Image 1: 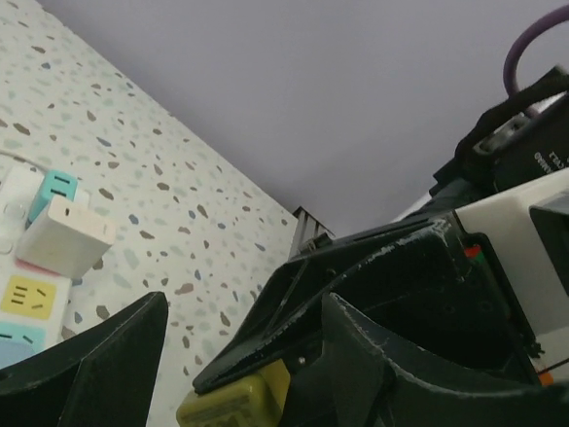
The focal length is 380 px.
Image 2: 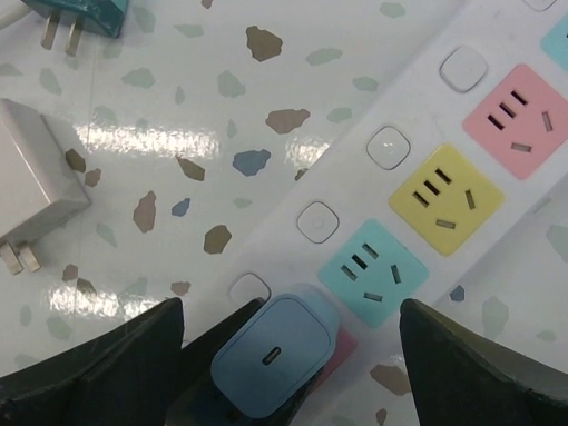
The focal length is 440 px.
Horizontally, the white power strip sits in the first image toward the left.
